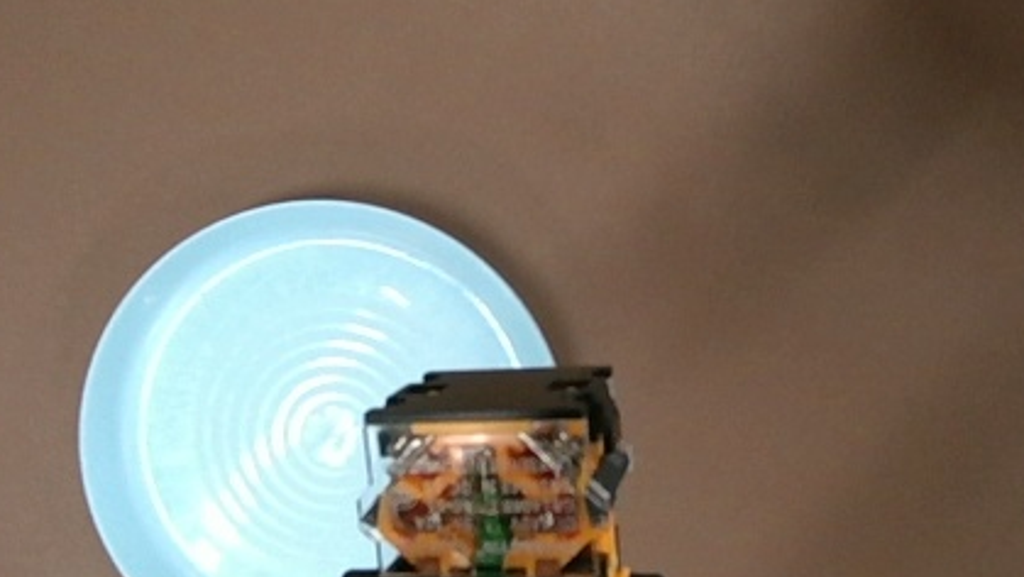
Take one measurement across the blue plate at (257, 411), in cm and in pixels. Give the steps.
Real span ~ 17.8 cm
Edge pixels: (123, 574), (429, 225)
Span in pixels = sqrt((429 - 123)**2 + (574 - 225)**2) = 464 px
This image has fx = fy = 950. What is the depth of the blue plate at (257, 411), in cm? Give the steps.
Distance from the camera = focal length * real span / span in pixels = 950 * 17.8 / 464 = 36.4 cm
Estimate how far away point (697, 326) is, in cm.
37.7
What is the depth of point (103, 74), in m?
0.366
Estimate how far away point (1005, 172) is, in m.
0.375
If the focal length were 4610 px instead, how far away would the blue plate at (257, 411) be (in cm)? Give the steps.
Distance from the camera = focal length * real span / span in pixels = 4610 * 17.8 / 464 = 176.8 cm
